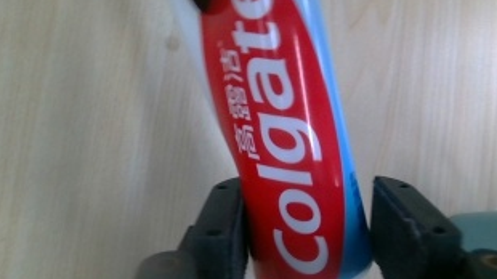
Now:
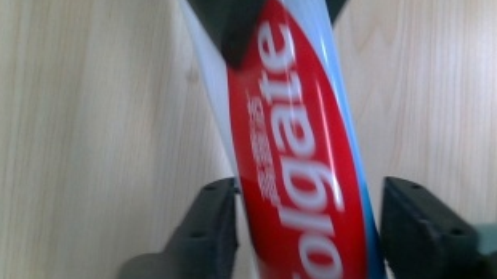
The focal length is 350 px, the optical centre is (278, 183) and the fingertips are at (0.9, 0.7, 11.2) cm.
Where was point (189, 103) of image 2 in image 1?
[170, 73]
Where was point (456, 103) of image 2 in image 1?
[451, 87]
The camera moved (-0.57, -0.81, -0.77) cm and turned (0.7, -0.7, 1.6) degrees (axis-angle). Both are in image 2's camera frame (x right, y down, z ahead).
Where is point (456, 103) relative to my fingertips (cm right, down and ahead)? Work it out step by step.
In image 1: (451, 87)
Lens distortion: small
With the camera's turn undone = (451, 87) rotated by (-0.7, 0.7, -1.6) degrees = (453, 86)
Parallax in y = 86 - 103 = -17 px
Pixels from centre = 86 - 183 = -97 px
Depth = (focal length · move down - pixels from centre · move ahead) / parallax = (350 · (-0.81) - (-97) · (-0.77)) / (-17) = (-283.5 - 74.69) / (-17) = -358.19 / (-17) = 21.1 cm
Right of the camera = (x - centre x) · depth / focal length = (456 - 278) · 21.1 / 350 = 10.7 cm
Down from the camera = (y - centre y) · depth / focal length = (103 - 183) · 21.1 / 350 = -4.8 cm
From the fingertips = (right, down, depth) - fingertips = (10.7, -4.8, 21.1) - (0.9, 0.7, 11.2) = (9.8, -5.5, 9.9) cm
Between the fingers? no
